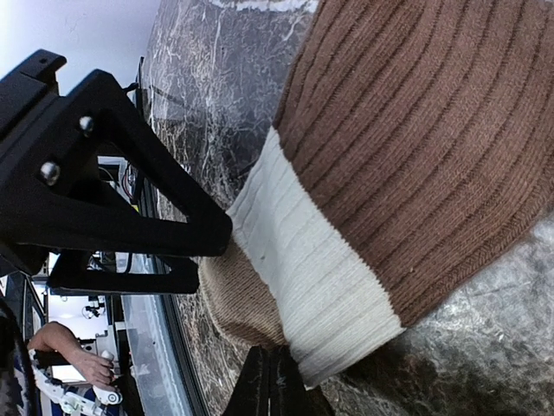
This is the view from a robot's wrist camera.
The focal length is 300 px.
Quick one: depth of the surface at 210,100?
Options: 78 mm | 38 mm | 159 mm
159 mm
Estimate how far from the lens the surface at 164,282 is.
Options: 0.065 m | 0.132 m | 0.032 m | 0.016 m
0.132 m
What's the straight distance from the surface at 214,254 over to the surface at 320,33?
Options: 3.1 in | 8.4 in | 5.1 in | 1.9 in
3.1 in
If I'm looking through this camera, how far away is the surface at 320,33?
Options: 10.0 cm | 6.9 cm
6.9 cm
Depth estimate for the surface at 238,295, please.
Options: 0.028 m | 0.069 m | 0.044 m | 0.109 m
0.109 m
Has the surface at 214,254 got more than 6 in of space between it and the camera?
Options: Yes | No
No
